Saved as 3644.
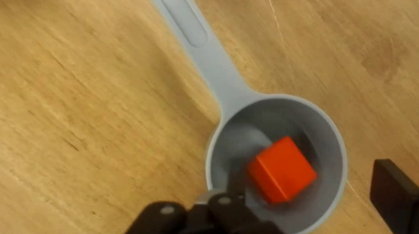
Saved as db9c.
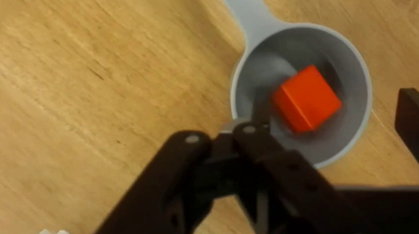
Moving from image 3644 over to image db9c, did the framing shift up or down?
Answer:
down
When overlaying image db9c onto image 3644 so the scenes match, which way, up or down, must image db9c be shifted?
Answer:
down
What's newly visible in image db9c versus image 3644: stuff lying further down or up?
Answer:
down
